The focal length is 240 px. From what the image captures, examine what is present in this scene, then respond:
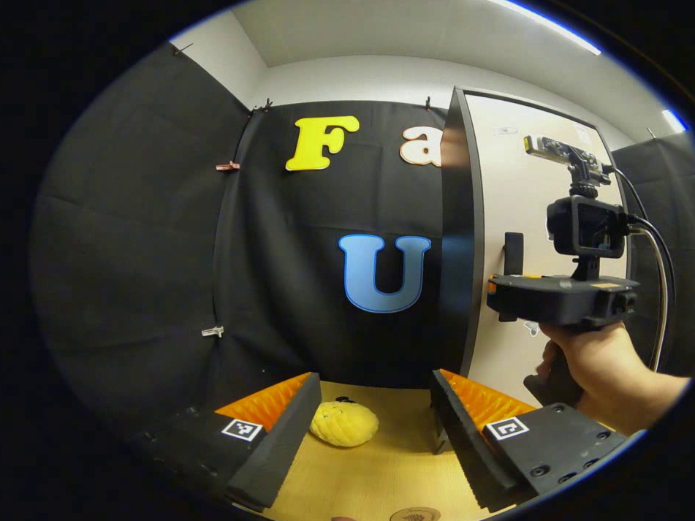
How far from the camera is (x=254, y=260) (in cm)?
83.5

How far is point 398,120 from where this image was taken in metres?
0.775

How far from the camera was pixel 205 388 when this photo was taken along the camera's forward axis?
0.650 metres

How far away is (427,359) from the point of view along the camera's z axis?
2.482ft

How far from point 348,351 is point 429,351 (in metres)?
0.296

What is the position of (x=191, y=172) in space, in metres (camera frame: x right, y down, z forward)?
(-0.562, -0.352, 0.639)

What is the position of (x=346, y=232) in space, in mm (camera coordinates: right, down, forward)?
(-6, -111, 800)

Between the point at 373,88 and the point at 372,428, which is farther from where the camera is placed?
the point at 373,88

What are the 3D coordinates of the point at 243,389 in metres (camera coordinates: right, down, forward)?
(-0.475, 0.633, 0.808)

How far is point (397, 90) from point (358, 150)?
0.454m

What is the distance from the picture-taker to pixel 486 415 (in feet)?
0.236

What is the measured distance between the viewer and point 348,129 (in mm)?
795

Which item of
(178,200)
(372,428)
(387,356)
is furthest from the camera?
(387,356)

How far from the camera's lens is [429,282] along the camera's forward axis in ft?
2.479

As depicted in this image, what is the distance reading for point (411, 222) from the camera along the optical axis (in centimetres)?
77.0

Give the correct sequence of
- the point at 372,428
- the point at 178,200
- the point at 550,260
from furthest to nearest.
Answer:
the point at 178,200
the point at 372,428
the point at 550,260

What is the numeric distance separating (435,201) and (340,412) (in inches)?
31.45

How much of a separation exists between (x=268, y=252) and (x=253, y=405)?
77.1 cm

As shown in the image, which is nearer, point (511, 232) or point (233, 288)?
point (511, 232)

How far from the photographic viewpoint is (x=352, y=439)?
404mm

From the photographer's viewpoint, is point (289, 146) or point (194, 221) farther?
point (289, 146)

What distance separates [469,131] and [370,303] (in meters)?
0.657

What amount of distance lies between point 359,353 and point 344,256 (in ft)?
1.333
